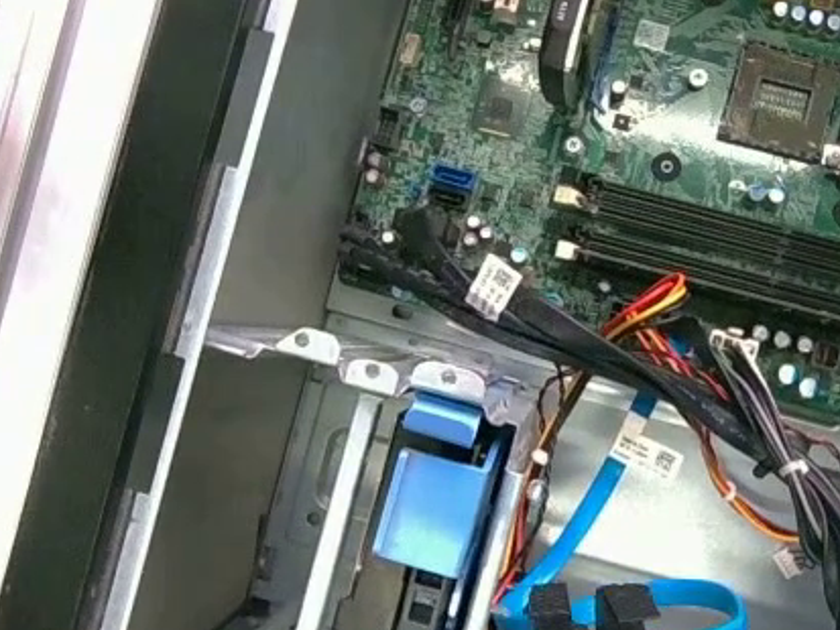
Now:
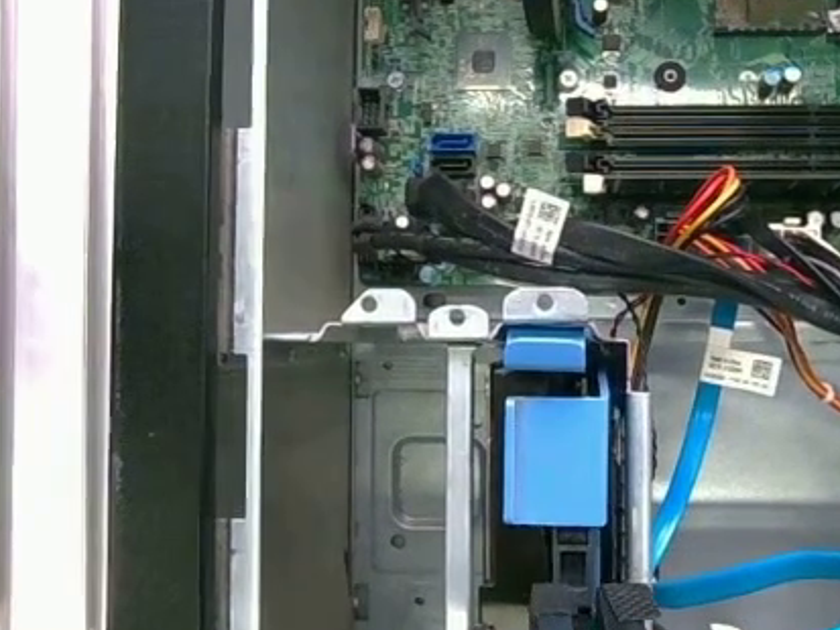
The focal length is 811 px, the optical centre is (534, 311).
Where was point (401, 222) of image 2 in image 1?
[387, 237]
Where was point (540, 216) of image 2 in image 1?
[494, 279]
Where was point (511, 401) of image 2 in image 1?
[405, 452]
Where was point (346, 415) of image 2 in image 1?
[296, 394]
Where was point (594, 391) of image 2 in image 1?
[481, 461]
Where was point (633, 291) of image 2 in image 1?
[565, 363]
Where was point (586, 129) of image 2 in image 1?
[573, 198]
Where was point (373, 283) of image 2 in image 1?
[349, 283]
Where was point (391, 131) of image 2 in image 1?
[401, 150]
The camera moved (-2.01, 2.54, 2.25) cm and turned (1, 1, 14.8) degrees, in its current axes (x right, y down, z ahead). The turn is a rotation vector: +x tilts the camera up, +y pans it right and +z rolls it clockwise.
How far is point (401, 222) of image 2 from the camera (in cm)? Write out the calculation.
Match in image 1: (387, 237)
Lens distortion: small
Without the rotation = (387, 237) rotated by (-1, -1, -14.8) degrees = (360, 293)
Shift in y = 293 − 222 = 71 px
Pixels from centre = 293 − 311 = -18 px
Depth = (focal length × move down − pixels from centre × move ahead) ÷ shift = (811 × 2.54 − (-18) × 2.25) ÷ 71 = (2059.94 − (-40.5)) ÷ 71 = 2100.44 ÷ 71 = 29.6 cm
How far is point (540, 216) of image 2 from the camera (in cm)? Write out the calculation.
Match in image 1: (494, 279)
Lens distortion: small
Without the rotation = (494, 279) rotated by (-1, -1, -14.8) degrees = (475, 306)
Shift in y = 306 − 216 = 90 px
Pixels from centre = 306 − 311 = -5 px
Depth = (focal length × move down − pixels from centre × move ahead) ÷ shift = (811 × 2.54 − (-5) × 2.25) ÷ 90 = (2059.94 − (-11.25)) ÷ 90 = 2071.19 ÷ 90 = 23.0 cm
